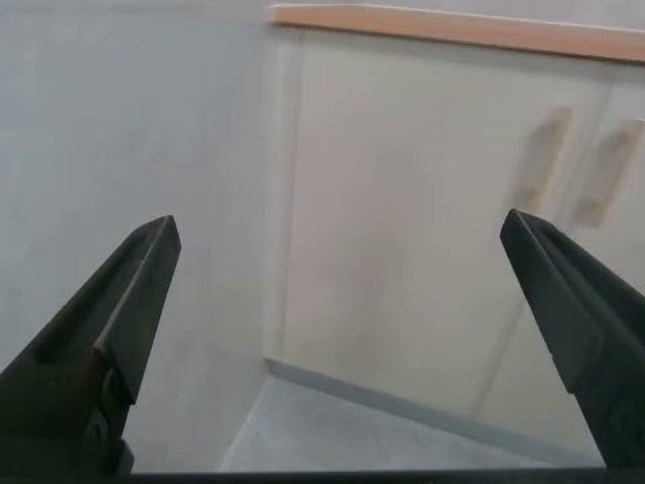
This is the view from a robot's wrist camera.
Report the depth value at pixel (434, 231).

Approx. 27.7 in

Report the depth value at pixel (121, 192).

Approx. 15.6 in

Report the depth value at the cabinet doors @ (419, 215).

Approx. 27.5 in

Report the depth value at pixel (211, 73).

Approx. 19.7 in

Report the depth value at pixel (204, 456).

Approx. 29.7 in

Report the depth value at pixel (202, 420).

Approx. 27.9 in

